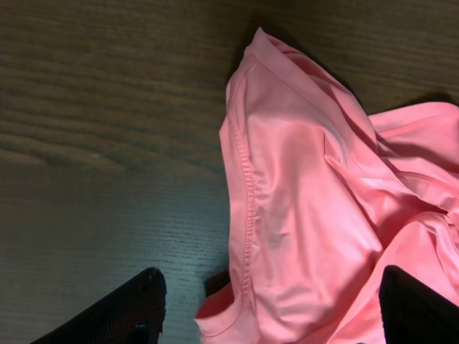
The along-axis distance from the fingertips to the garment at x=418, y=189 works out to 0.148 m.
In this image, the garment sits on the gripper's right.
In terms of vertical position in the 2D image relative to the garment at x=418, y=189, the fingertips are further down.
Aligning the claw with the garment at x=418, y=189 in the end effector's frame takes 0.123 m to the right and 0.050 m down.
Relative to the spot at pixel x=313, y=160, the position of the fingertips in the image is lower.
